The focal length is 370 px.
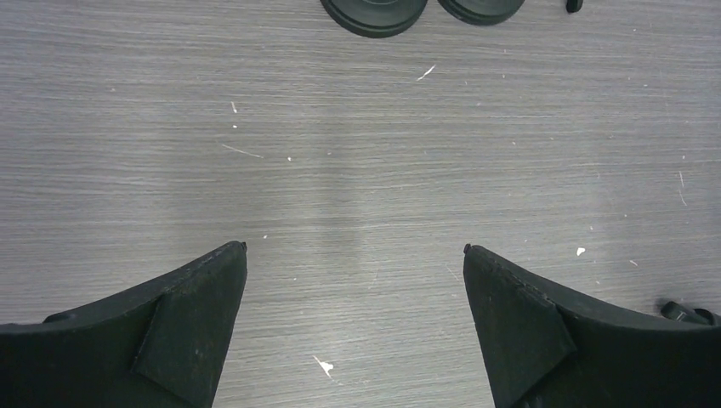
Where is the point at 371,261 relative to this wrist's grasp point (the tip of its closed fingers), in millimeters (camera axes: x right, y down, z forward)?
(13, 33, 189)

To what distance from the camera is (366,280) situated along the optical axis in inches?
13.24

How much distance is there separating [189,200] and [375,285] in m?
0.180

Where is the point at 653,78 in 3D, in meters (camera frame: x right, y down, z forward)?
(0.328, -0.143, 0.407)

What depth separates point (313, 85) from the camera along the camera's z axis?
1.118 feet

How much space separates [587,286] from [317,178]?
11.66 inches

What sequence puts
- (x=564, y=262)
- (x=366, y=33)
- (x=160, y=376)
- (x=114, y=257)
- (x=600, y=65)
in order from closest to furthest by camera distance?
1. (x=160, y=376)
2. (x=114, y=257)
3. (x=366, y=33)
4. (x=564, y=262)
5. (x=600, y=65)

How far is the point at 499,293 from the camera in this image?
0.111 m

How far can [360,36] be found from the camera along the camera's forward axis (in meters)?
0.352

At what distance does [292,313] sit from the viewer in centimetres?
32.3

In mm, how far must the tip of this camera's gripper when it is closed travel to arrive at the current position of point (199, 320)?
64

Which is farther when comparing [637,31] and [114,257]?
[637,31]

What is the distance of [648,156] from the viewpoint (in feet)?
1.307

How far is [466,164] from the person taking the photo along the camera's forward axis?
361 mm

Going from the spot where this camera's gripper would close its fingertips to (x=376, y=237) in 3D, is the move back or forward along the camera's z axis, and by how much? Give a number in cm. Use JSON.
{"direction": "forward", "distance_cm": 19.1}

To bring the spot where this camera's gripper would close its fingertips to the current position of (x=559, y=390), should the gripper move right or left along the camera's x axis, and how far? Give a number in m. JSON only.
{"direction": "right", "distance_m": 0.045}

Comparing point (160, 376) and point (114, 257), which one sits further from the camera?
point (114, 257)

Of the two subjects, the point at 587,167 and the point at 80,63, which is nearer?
the point at 80,63

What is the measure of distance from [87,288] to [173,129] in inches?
5.85

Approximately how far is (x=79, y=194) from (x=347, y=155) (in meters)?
0.228

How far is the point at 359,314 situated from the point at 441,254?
0.096 m

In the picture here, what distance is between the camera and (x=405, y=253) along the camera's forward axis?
34.4 centimetres

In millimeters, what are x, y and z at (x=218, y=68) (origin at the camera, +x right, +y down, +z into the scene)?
(-127, -124, 327)

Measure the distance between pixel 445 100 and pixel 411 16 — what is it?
0.280 ft

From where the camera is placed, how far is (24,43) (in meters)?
0.302

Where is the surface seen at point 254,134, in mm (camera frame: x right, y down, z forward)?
(-95, -64, 329)

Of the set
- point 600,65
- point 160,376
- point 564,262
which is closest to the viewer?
point 160,376
